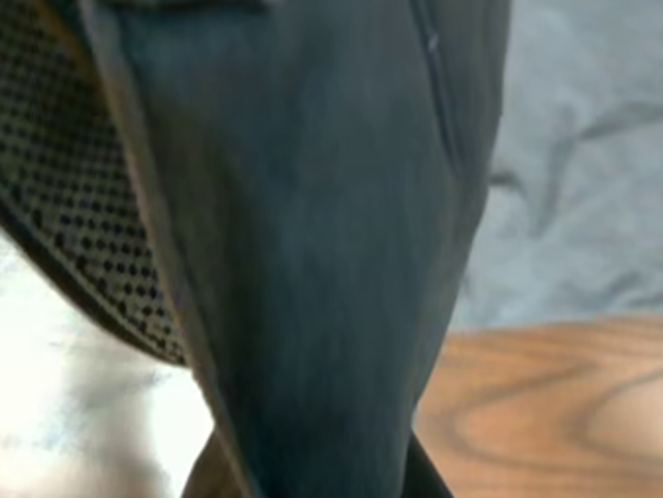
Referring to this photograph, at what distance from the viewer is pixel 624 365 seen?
1.277ft

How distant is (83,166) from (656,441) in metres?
0.401

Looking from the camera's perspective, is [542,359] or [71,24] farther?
[542,359]

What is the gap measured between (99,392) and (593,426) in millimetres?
292

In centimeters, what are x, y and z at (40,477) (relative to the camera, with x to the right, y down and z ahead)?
(-13.4, 10.5, 30.1)

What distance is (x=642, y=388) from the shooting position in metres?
0.401

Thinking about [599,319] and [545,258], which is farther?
[599,319]

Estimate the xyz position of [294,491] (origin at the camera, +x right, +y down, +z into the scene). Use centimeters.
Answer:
(-0.4, 2.6, 7.0)

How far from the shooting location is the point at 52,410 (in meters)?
0.291

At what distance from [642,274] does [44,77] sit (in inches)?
12.46

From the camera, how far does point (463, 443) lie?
373 mm

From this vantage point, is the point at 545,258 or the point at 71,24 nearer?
the point at 71,24

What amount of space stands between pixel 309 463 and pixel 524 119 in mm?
252

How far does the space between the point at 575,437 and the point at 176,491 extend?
0.242 meters

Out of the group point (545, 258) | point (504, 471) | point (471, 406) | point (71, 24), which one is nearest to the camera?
point (71, 24)

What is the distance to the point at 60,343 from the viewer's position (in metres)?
0.281

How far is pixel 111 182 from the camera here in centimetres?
20.2

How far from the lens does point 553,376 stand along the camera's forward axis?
1.231ft

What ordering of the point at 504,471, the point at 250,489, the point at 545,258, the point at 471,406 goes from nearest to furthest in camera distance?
the point at 250,489 → the point at 545,258 → the point at 471,406 → the point at 504,471

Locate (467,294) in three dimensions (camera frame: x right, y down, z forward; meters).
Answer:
(0.070, 0.023, 0.331)

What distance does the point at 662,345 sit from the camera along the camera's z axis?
1.289 feet

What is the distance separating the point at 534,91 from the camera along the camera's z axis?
0.949 feet

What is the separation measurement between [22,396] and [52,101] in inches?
6.00
